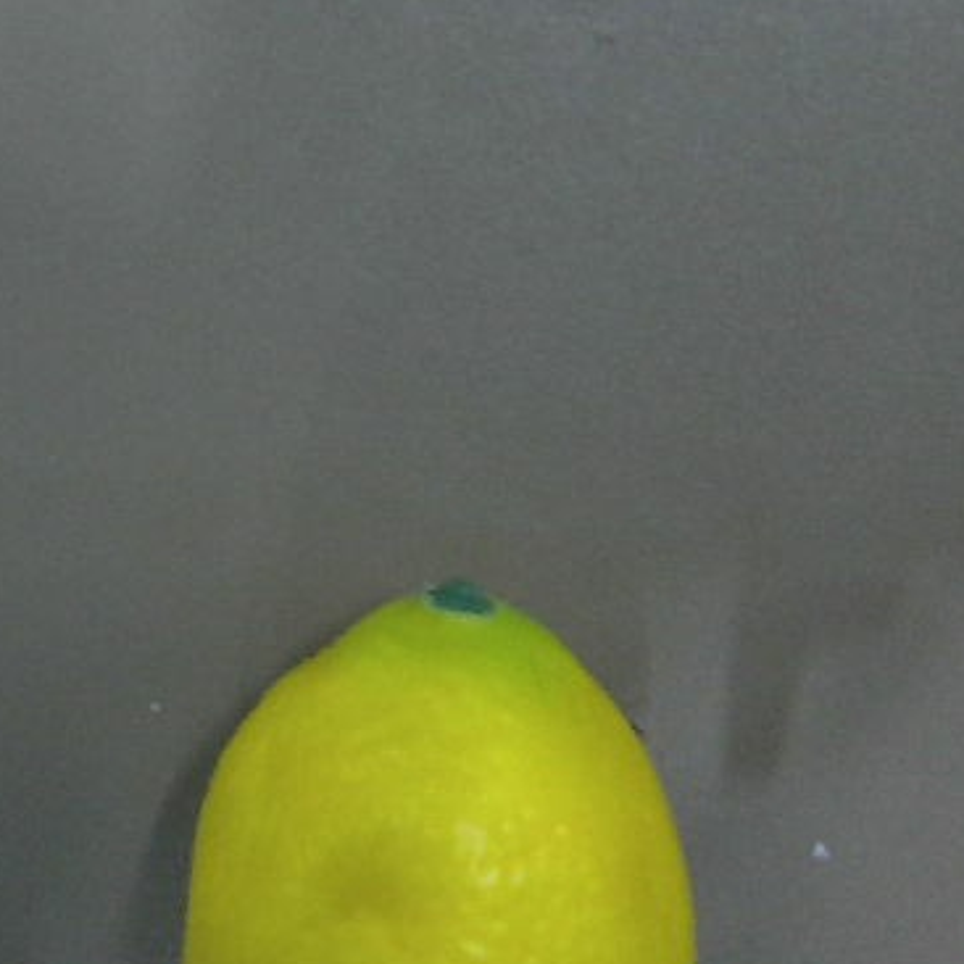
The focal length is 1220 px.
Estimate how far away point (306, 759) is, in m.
0.143
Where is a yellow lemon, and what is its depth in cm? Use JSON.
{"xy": [438, 825], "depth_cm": 13.3}
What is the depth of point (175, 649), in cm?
18.8
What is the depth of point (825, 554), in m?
0.176
